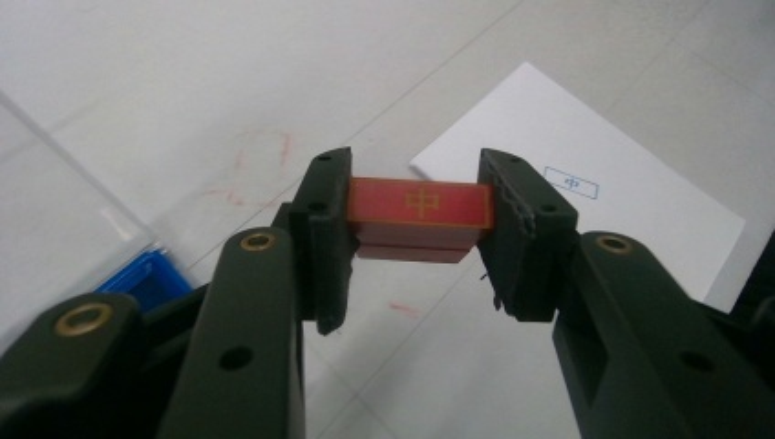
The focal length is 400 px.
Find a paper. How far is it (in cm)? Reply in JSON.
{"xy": [633, 198], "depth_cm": 21.3}
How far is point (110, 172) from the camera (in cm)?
19.5
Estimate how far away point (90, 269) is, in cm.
17.6
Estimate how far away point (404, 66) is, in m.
0.238
